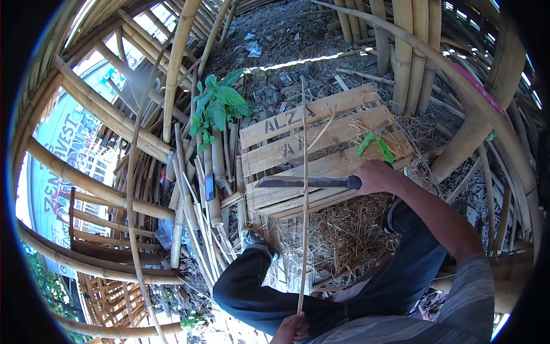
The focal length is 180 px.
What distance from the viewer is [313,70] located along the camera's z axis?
4.286 feet

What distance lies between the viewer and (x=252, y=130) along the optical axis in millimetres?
699

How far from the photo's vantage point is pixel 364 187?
395 mm

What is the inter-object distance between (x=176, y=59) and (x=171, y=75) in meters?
0.104

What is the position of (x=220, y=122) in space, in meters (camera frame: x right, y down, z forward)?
(-0.403, -0.304, 1.086)

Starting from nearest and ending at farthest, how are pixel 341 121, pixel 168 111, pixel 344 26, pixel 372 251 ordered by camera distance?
1. pixel 341 121
2. pixel 372 251
3. pixel 168 111
4. pixel 344 26

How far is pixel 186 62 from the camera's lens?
5.666 ft

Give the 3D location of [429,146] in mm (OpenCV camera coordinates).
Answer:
(847, -131, 735)

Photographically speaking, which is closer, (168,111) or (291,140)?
(291,140)

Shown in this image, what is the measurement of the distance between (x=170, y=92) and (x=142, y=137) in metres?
0.559

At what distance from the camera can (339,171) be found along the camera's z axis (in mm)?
528

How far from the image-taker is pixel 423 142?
2.461ft

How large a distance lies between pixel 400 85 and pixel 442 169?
0.468 metres

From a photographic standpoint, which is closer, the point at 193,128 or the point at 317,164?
the point at 317,164

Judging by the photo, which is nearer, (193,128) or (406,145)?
(406,145)

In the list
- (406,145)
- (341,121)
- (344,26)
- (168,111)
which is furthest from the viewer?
(344,26)

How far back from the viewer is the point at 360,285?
0.489 meters

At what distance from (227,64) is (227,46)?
0.729m

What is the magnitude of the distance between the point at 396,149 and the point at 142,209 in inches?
57.26

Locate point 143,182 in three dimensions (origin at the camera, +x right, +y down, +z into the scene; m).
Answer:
(-1.268, 0.125, 1.245)

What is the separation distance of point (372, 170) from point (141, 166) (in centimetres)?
169.5

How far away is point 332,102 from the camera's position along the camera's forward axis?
2.080 ft

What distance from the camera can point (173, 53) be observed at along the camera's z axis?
0.547m
